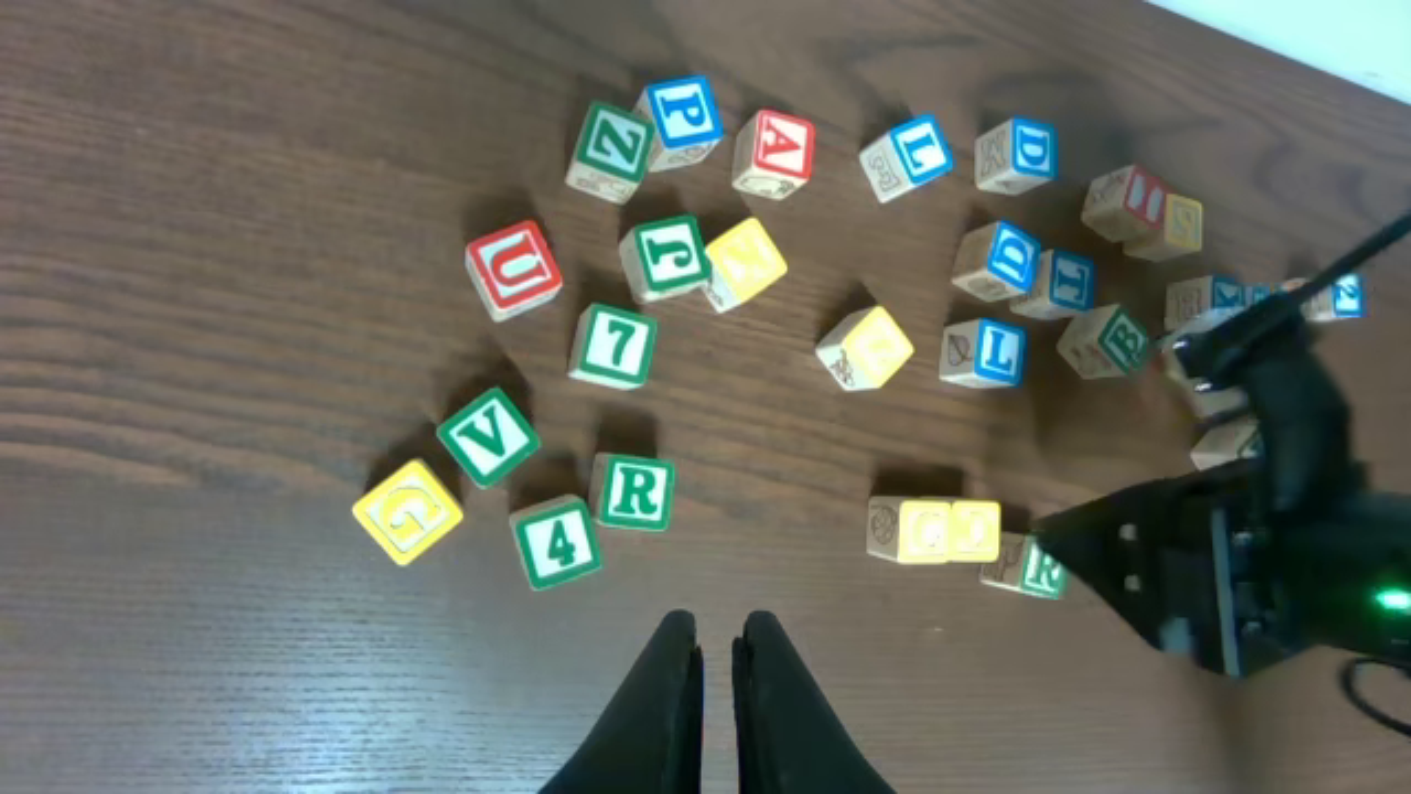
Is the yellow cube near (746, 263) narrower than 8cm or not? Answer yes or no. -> yes
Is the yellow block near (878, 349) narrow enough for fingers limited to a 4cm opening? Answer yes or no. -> yes
